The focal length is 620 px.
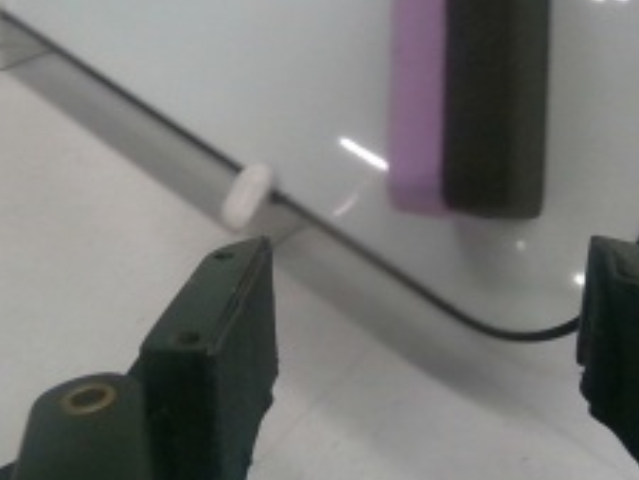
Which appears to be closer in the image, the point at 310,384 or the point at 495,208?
the point at 495,208

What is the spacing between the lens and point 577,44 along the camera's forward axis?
0.161 metres

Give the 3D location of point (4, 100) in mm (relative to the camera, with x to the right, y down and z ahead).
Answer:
(-139, -62, 286)

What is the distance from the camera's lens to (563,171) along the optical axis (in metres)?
0.163

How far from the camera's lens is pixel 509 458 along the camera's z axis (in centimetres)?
17.5

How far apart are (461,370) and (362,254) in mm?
49

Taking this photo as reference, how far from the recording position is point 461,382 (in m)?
0.193

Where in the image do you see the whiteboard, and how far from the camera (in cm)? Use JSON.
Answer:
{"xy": [200, 24], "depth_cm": 22.6}

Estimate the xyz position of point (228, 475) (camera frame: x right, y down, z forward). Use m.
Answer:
(-0.011, 0.029, 0.076)

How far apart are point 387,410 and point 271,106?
0.348 ft

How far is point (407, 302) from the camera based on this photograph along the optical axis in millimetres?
213

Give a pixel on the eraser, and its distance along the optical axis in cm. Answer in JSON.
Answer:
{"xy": [470, 66], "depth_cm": 13.3}

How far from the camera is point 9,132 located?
272 mm

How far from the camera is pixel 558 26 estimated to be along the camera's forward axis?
163mm

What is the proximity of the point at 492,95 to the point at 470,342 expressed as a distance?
9.6cm

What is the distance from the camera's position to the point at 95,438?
6.2 centimetres

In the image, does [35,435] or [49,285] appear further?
[49,285]

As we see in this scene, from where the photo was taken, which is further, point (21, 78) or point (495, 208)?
point (21, 78)

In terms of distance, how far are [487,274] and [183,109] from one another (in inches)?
4.99
